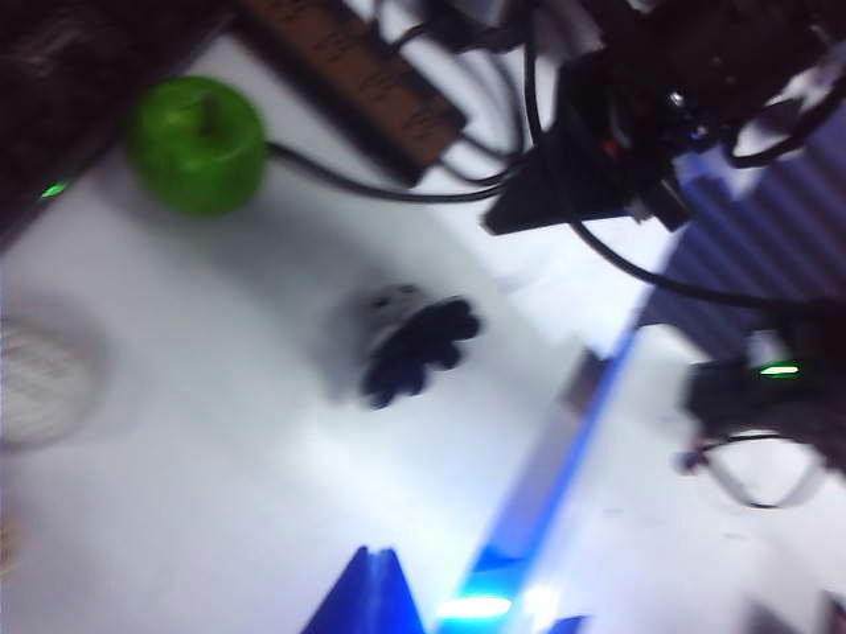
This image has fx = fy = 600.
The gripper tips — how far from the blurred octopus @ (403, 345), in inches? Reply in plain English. From the fingertips, the distance to the blurred octopus @ (403, 345) comes to 11.3 inches.
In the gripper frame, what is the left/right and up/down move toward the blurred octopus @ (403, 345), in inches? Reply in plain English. To center the blurred octopus @ (403, 345) on the tool axis, the gripper moves 0.5 inches left and 4.7 inches down.
